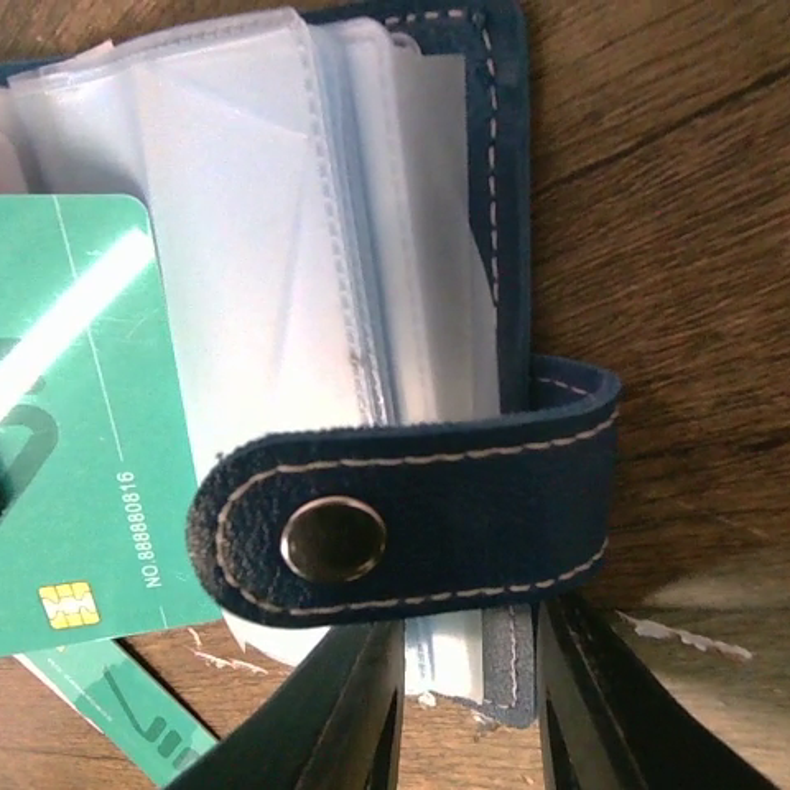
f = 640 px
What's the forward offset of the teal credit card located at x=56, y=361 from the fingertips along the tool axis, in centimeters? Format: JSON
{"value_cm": 1.7}
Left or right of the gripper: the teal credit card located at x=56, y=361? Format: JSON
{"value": "left"}
